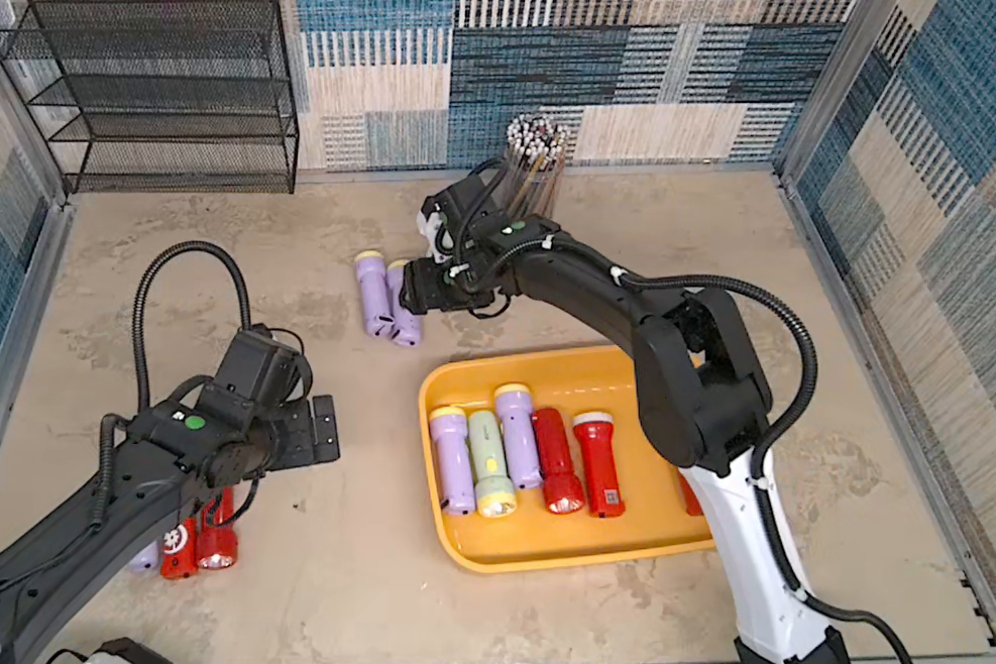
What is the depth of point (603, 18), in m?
1.060
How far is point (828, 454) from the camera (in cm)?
92.6
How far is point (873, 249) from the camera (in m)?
1.066
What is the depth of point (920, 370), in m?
0.976
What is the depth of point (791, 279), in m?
1.108
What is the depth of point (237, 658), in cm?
80.0
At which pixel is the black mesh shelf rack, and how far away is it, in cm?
(136, 72), 111.0 cm
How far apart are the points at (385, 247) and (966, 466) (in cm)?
77.0
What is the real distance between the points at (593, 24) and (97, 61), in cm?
70.1
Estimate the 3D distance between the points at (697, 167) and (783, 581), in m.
0.767
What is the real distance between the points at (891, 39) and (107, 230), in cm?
113.3
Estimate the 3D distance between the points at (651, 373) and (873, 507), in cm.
50.1
